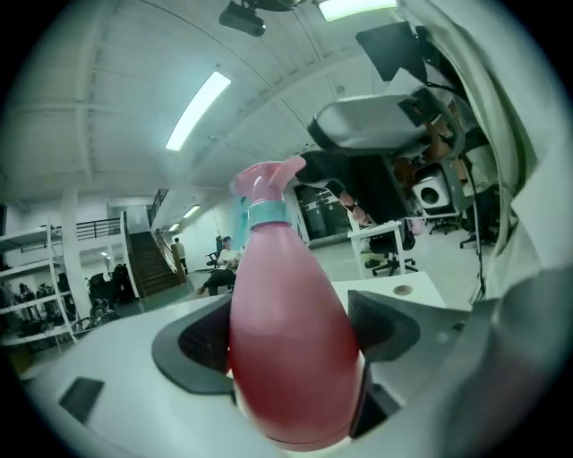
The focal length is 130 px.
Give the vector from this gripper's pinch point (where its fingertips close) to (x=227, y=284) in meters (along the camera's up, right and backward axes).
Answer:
(-0.911, -1.057, -2.023)

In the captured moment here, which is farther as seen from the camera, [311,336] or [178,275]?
[178,275]

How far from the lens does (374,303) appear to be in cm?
6.9

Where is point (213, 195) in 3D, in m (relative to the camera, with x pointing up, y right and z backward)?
(0.992, -2.235, -3.676)

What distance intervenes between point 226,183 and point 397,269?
14.234 ft

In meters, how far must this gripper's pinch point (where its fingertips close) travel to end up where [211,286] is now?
2.396

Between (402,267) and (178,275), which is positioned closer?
(402,267)

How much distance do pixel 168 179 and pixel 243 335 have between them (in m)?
3.446

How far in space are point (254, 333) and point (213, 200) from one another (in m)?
4.338

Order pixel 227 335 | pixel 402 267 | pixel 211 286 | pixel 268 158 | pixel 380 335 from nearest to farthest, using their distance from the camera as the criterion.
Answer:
pixel 380 335 < pixel 227 335 < pixel 402 267 < pixel 211 286 < pixel 268 158

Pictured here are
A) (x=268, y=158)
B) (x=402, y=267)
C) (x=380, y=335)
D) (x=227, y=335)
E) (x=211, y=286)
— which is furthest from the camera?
(x=268, y=158)

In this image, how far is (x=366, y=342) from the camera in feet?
0.233

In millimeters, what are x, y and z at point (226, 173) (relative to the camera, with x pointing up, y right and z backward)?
(1367, -1555, -3065)

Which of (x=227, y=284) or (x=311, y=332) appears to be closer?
(x=311, y=332)

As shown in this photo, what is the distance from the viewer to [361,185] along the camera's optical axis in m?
0.112

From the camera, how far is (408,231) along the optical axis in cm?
138.0

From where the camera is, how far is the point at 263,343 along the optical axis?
66 mm

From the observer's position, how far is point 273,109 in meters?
1.693

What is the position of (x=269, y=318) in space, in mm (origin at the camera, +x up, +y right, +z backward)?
(-53, -11, -71)

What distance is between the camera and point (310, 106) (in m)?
1.786

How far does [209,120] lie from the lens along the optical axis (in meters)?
1.487

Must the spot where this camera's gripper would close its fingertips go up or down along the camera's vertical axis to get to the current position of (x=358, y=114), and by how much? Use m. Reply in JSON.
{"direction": "up", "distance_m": 0.115}

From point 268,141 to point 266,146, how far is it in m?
0.148

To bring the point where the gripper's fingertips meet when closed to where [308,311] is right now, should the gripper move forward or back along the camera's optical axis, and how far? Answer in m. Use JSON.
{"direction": "back", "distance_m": 0.038}

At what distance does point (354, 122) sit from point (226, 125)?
2.511m

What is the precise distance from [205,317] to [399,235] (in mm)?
1835

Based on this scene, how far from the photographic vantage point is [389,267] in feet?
5.838
